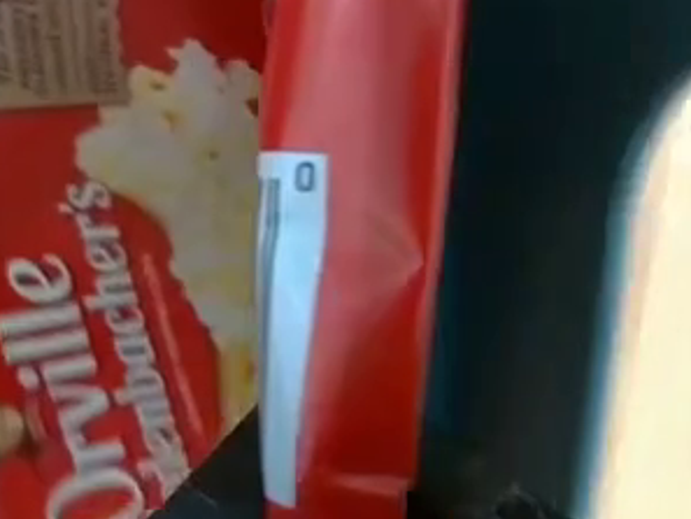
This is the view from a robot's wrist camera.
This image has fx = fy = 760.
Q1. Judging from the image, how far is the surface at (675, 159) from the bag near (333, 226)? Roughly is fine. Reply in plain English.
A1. The bag near (333, 226) lies at a distance from the surface at (675, 159) of about 6 inches.

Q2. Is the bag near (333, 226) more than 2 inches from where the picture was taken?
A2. yes

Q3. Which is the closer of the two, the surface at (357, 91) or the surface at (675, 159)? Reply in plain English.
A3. Between the surface at (357, 91) and the surface at (675, 159), the one closer to the camera is the surface at (357, 91).

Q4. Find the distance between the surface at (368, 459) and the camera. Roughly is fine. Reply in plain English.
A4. The depth at the surface at (368, 459) is 3 inches.

